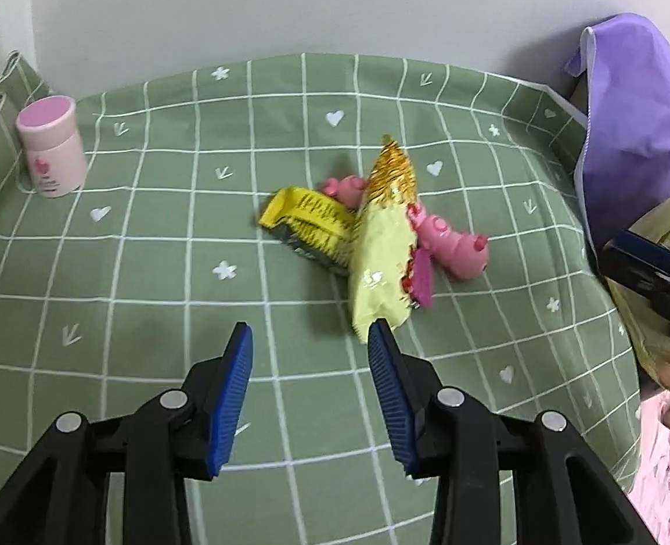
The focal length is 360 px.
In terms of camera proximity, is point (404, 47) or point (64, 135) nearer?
point (64, 135)

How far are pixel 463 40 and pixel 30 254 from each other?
1.535ft

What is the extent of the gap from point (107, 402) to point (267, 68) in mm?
305

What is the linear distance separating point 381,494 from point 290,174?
253mm

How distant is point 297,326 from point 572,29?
0.493m

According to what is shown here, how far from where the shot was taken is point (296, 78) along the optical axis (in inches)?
11.92

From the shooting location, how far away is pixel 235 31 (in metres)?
0.277

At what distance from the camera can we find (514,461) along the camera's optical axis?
2.67 inches

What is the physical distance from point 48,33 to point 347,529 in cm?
48.2

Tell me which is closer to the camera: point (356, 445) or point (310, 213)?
point (356, 445)

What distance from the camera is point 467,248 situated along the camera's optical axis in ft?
0.882

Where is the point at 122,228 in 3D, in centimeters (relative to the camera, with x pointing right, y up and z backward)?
(-15.8, 3.1, -23.2)

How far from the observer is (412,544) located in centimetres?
16.0

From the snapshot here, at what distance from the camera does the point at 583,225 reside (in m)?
0.348

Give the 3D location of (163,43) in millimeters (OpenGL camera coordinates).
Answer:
(-163, 221, -265)

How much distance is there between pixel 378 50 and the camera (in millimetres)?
318

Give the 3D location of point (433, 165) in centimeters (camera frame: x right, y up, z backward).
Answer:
(9.2, 9.6, -30.9)

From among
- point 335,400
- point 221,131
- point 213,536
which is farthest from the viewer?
point 221,131

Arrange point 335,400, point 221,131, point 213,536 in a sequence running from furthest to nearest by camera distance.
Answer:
point 221,131, point 335,400, point 213,536

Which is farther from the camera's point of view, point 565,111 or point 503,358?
point 565,111

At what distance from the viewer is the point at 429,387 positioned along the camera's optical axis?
0.286 feet

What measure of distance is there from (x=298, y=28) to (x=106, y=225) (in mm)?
253

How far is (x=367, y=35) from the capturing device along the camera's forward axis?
305 mm
